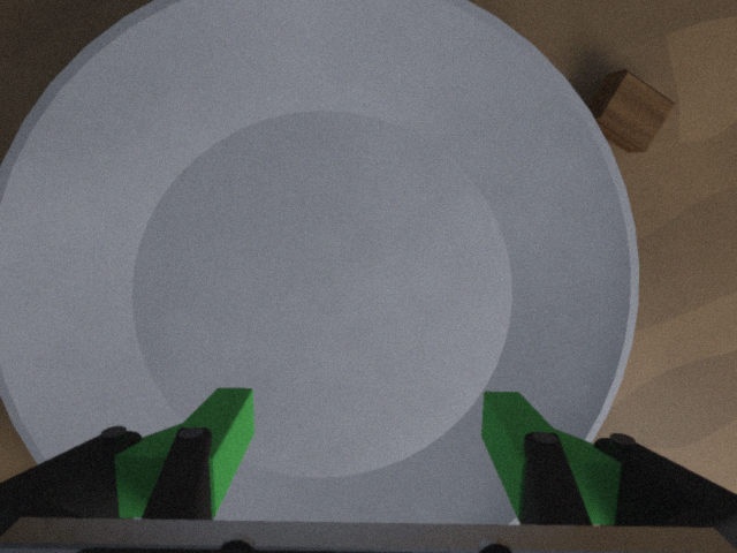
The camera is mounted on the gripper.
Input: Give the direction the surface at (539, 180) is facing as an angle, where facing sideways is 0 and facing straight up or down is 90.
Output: 65 deg
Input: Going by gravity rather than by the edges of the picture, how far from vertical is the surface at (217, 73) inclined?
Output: 65 deg
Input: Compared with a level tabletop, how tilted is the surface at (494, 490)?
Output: 27 deg
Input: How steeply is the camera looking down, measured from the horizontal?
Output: 77 deg
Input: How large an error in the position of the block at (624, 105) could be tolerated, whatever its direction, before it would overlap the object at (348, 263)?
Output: 13 millimetres
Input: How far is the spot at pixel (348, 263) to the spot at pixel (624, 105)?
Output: 140 millimetres
